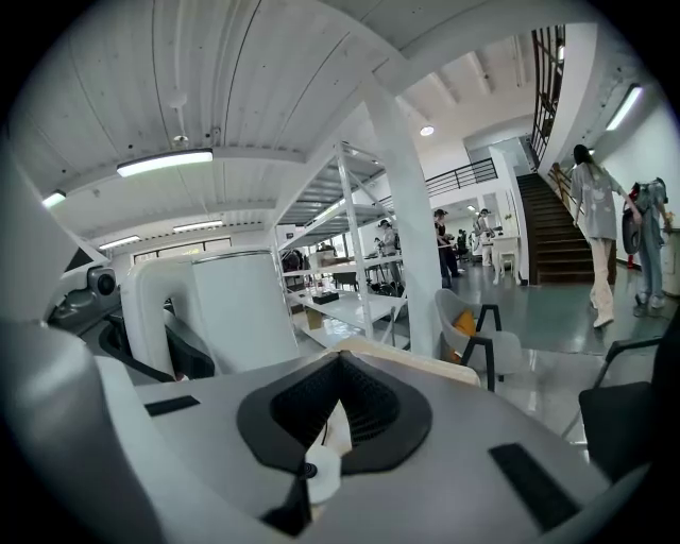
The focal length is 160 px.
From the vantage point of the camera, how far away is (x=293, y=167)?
88.44 inches

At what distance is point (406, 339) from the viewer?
1.454 metres

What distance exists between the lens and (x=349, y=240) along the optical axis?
722.8 cm

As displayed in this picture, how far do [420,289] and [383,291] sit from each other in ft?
2.162

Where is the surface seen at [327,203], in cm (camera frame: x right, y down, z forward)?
(-19.4, -91.2, 201.5)

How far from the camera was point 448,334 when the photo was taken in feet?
2.475

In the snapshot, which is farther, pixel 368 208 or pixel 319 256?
pixel 319 256

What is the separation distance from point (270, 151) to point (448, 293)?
107.07 inches

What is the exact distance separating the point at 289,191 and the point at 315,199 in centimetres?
173.4

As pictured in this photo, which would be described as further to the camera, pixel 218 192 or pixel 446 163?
pixel 446 163

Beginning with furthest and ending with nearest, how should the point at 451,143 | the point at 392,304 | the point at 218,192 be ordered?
the point at 451,143 → the point at 218,192 → the point at 392,304

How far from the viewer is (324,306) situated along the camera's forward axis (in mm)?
1654

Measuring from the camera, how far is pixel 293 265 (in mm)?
5158

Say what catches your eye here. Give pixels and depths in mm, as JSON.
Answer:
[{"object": "table", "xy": [425, 366], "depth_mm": 500}]

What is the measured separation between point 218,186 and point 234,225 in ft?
6.695

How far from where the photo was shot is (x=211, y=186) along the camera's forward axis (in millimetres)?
2244

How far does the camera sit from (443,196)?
5.297 metres

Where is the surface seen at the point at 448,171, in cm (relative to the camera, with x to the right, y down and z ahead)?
(399.4, -380.1, 480.6)
